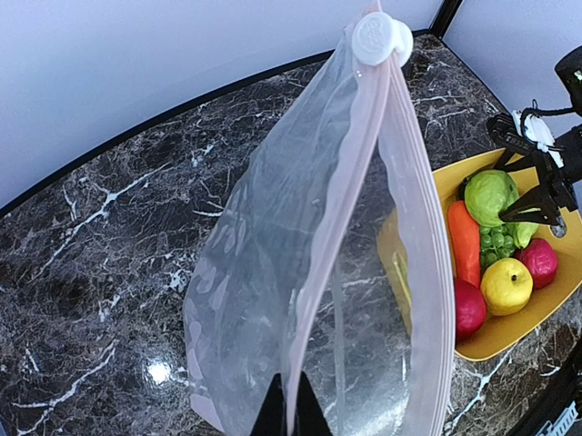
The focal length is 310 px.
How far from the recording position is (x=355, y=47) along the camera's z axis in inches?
3.12

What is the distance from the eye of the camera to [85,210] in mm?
398

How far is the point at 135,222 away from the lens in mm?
397

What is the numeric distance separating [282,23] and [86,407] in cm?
64.0

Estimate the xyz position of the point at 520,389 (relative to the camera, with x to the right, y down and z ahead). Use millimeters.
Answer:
(367, 263, 334)

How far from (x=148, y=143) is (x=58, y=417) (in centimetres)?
43.0

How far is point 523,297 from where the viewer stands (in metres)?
0.304

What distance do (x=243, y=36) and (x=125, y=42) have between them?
7.24 inches

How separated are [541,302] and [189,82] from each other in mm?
610

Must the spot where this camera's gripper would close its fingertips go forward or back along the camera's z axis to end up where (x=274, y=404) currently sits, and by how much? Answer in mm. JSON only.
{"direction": "back", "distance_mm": 21}

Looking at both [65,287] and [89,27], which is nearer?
[89,27]

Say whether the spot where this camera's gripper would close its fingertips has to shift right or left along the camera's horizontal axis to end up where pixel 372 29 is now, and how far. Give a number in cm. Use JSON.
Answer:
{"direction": "right", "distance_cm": 2.3}

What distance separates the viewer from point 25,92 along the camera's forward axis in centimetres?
29.0

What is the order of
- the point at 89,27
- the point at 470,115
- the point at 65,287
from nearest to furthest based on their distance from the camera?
the point at 89,27
the point at 65,287
the point at 470,115

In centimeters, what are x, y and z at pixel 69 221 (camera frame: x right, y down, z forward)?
(-31.9, 0.3, 39.1)

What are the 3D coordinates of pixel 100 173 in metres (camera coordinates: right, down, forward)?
(-0.280, -0.071, 0.419)

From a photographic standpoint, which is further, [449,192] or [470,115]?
[470,115]

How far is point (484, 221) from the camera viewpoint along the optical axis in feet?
1.153

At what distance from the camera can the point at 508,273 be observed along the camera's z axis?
12.72 inches

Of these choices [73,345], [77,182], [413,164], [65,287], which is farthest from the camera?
[77,182]

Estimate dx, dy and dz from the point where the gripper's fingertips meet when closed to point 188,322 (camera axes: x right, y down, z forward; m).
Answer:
(-0.116, 0.070, 0.257)

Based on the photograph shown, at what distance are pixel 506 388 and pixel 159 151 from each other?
63.9cm

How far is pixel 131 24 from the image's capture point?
0.312m

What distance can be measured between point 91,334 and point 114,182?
221 mm

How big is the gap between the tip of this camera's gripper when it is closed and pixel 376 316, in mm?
302

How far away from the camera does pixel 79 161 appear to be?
1.393 feet

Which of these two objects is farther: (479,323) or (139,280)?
(139,280)
